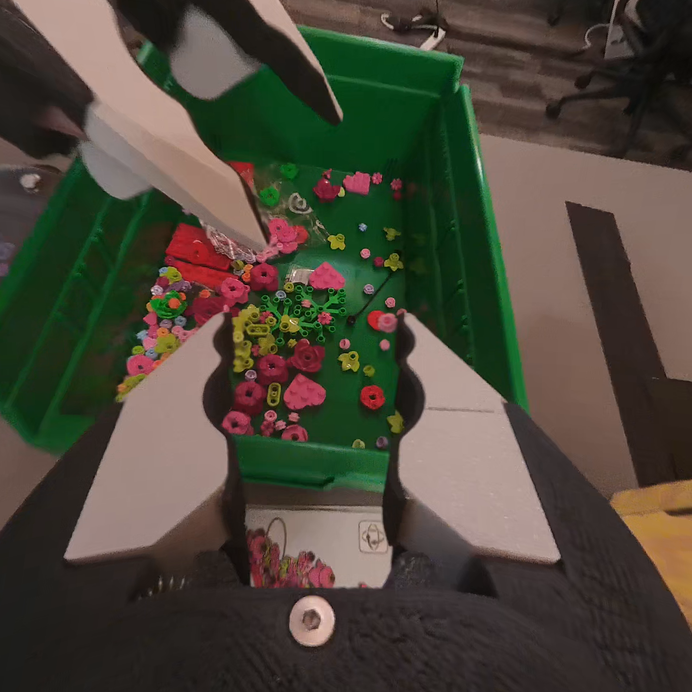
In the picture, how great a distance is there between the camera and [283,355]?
0.858ft

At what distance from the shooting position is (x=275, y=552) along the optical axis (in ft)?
0.67

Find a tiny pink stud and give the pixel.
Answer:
[388, 322]

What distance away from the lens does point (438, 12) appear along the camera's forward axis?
242.3 centimetres

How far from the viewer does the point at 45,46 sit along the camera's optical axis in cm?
9.4

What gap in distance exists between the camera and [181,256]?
0.906 ft

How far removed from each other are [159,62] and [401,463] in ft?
0.99

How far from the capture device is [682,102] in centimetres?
236.8

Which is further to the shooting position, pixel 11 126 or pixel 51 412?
pixel 51 412

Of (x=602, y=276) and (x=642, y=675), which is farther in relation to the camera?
(x=602, y=276)

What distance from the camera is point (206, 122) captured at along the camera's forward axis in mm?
316

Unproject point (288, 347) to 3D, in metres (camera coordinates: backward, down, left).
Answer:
(-0.265, 0.001, 0.041)

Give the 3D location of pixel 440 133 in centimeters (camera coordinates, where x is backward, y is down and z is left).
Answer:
(-28.6, -15.1, -6.5)

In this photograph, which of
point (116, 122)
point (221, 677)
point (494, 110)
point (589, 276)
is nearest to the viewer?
point (221, 677)

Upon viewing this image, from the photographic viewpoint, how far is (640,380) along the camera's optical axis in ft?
1.02

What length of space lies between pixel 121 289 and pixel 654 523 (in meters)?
0.28

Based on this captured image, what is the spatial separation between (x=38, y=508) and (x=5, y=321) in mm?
117

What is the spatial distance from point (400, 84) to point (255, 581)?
34.8 cm
